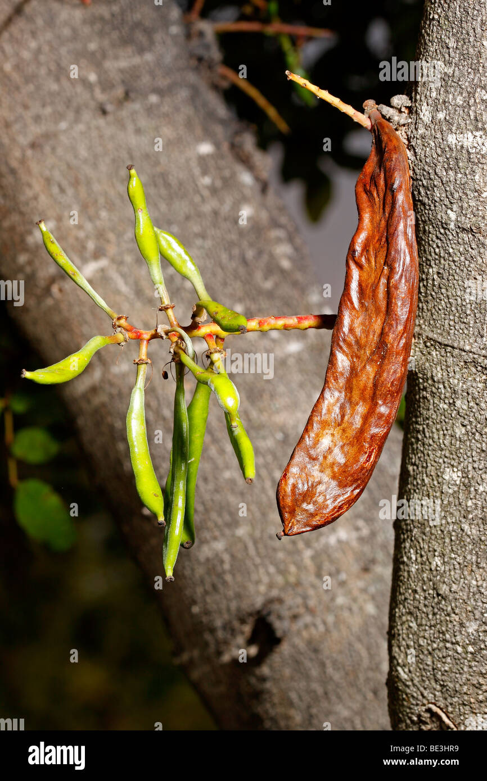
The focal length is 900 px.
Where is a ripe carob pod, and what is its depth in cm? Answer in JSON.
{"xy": [362, 349], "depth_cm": 31.0}
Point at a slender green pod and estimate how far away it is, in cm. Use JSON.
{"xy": [176, 478], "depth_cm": 31.0}
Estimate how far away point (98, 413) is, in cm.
49.0
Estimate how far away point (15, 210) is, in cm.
49.6
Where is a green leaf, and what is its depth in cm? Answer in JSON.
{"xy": [44, 514], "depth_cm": 55.0}
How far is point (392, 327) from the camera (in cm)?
30.6
